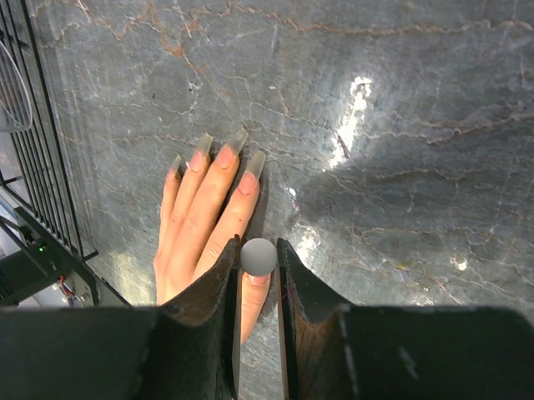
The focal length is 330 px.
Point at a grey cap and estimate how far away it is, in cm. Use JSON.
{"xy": [259, 252], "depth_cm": 13.4}
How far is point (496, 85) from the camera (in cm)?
9.6
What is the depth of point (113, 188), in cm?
27.3
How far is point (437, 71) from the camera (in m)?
0.10
